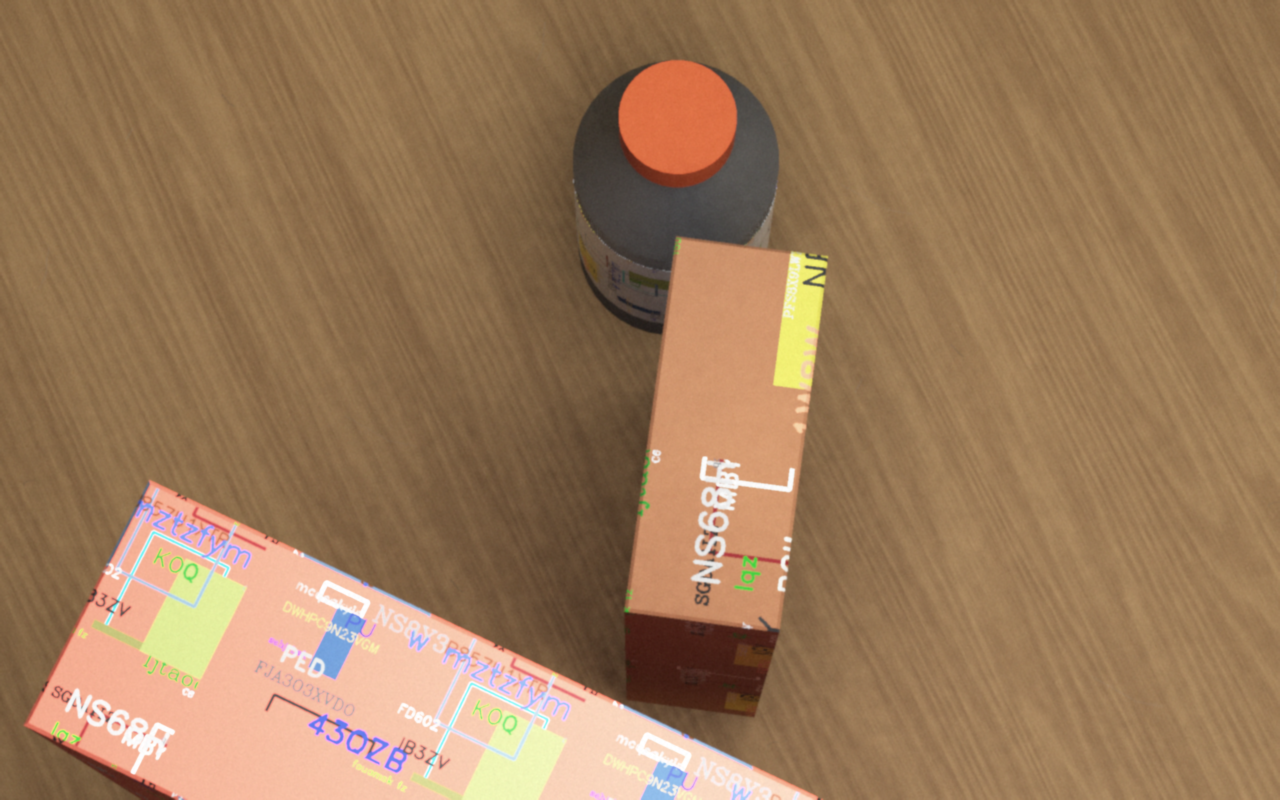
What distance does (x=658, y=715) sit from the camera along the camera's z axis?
972mm

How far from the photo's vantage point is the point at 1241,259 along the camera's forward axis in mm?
999

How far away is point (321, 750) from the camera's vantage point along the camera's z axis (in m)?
0.653

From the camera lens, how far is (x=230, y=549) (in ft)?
2.167

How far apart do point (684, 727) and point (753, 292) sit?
7.73 inches

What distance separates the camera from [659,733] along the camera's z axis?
0.653 meters

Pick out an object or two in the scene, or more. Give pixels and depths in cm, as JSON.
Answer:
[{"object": "bottle", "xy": [668, 179], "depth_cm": 87.6}]

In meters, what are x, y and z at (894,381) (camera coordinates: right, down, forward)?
(0.073, -0.005, 0.992)

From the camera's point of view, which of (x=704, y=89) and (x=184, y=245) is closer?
(x=704, y=89)

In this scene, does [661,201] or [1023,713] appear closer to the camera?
[661,201]

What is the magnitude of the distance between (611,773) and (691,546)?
0.513 feet

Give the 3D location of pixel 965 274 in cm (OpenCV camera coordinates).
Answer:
(9.4, -3.6, 99.8)

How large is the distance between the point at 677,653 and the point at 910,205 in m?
0.199

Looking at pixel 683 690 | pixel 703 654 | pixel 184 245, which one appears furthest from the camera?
pixel 184 245

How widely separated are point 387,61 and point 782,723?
226 mm

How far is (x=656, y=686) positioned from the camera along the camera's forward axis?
0.932m

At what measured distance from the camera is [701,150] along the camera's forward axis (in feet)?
2.858

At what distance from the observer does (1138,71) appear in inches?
39.80
